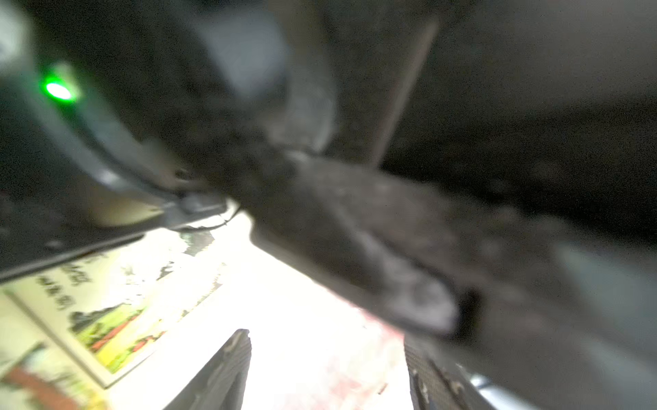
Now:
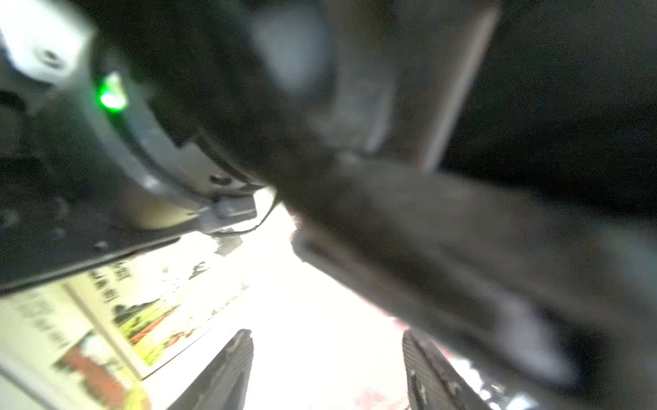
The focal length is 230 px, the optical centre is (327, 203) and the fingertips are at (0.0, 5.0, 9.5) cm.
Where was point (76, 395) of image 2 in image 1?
out of view
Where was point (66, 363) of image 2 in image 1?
[9, 381]
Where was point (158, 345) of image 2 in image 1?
[123, 351]
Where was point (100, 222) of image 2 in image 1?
[51, 220]
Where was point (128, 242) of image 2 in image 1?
[85, 240]
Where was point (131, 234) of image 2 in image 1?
[89, 232]
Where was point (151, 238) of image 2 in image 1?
[112, 236]
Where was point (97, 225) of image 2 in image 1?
[48, 223]
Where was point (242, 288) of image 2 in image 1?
[215, 286]
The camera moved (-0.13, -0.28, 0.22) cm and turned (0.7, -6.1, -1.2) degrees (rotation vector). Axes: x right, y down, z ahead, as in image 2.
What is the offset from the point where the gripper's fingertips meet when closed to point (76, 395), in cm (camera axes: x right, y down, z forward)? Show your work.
Match in image 1: out of view, so can't triangulate
Estimated depth ≈ 16.3 cm
Right of the camera ≈ -17.9 cm
Down from the camera ≈ 12.8 cm
From the fingertips = (right, down, depth) - fingertips = (-17.9, 12.8, 16.3) - (0.0, 5.0, 9.5) = (-17.9, 7.8, 6.8) cm
If I closed now, would that point be between the fingertips? no
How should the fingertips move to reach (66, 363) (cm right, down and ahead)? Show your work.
Match in image 1: (9, 381)
Lens distortion: small
Corrected for the turn = (9, 381) rotated by (-0.7, 6.1, 1.2) degrees = (66, 357)
Disparity in y = 357 - 363 = -6 px, too small to triangulate
Estimated depth ≈ 16.2 cm
Right of the camera ≈ -18.5 cm
Down from the camera ≈ 10.6 cm
From the fingertips = (right, down, depth) - fingertips = (-18.5, 10.6, 16.2) - (0.0, 5.0, 9.5) = (-18.5, 5.6, 6.7) cm
If I closed now, would that point be between the fingertips? no
